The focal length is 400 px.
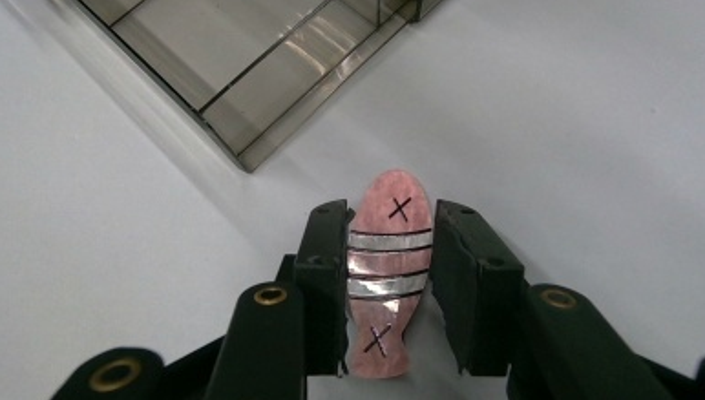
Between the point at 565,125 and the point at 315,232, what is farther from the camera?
the point at 565,125

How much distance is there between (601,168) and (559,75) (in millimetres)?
34

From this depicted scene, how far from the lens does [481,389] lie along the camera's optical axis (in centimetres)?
10.0

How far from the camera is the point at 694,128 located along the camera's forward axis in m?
0.12

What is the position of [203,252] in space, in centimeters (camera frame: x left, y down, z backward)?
(4.3, 1.5, -11.4)

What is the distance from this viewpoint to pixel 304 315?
0.224 feet

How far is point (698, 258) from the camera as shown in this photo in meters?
0.11

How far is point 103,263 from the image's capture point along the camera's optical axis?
114mm

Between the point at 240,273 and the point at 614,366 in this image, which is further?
the point at 240,273

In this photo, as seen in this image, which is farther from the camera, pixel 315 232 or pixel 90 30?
pixel 90 30

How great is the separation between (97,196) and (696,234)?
6.94 inches

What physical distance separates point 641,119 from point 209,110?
137 mm

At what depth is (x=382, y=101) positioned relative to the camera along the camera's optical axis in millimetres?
129

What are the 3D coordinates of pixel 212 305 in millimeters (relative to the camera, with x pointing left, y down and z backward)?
(39, 29, -109)

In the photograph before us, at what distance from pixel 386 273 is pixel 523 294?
0.098 feet

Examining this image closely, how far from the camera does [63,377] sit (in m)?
0.10

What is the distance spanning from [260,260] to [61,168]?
7.3 cm

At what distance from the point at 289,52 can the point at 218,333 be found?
92 mm

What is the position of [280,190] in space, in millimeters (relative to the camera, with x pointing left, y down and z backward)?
(22, -3, -120)

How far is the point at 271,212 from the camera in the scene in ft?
0.39

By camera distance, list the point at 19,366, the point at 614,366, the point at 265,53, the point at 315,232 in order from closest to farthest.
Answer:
the point at 614,366
the point at 315,232
the point at 19,366
the point at 265,53

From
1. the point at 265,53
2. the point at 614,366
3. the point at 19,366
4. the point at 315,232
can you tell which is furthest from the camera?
the point at 265,53

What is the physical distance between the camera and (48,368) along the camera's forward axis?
105 mm
